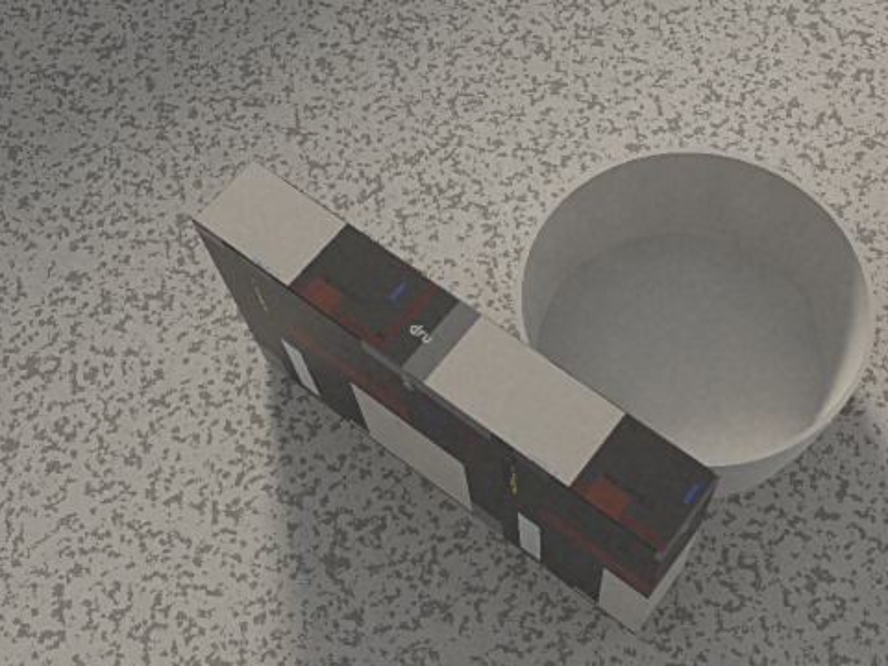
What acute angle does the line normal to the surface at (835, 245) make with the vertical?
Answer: 87 deg
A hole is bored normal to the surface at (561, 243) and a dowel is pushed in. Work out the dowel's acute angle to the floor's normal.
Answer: 84 deg
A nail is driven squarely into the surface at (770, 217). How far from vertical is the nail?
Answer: 84 deg
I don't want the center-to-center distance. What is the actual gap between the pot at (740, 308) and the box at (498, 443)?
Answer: 0.7 cm
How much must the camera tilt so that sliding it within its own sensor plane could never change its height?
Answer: 26 deg
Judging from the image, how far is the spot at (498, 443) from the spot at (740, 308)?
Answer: 18.3 cm
